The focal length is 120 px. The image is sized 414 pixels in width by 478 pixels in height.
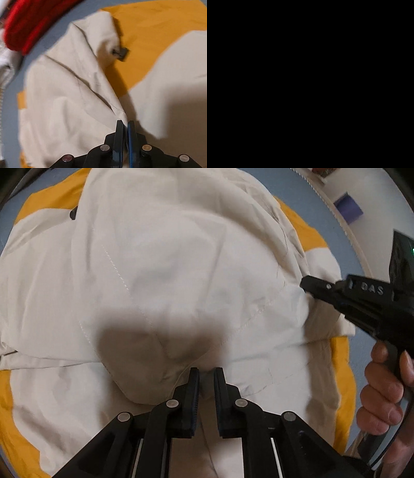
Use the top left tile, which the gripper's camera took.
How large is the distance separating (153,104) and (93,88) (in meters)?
0.074

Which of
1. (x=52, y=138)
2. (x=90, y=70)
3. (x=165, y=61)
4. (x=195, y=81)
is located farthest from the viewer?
(x=52, y=138)

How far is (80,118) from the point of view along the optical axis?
6.55 inches

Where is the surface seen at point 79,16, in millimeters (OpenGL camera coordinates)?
(-86, 220, -356)

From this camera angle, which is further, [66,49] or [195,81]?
[66,49]

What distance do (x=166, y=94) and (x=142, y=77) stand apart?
37 mm

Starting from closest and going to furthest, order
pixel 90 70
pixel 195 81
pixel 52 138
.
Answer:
pixel 195 81 < pixel 90 70 < pixel 52 138

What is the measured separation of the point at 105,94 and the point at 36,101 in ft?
0.544

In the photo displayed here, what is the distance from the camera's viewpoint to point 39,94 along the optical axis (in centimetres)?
22.3

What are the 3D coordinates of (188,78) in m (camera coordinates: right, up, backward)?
(0.091, 0.007, -0.111)

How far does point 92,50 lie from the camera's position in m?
0.171

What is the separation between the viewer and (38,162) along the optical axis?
7.96 inches

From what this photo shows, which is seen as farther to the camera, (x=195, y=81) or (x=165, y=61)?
(x=165, y=61)

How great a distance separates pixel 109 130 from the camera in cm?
14.0

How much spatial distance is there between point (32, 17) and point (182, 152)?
63.1cm

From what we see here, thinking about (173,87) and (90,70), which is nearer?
(173,87)

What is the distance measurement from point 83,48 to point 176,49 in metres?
0.127

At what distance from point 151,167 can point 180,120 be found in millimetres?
70

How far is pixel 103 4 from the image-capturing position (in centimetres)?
30.3

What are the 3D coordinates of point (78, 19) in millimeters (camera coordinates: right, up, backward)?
(-88, 205, -350)

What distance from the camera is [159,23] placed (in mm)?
155

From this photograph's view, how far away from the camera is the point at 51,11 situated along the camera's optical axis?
42.9cm

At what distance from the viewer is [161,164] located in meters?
0.056
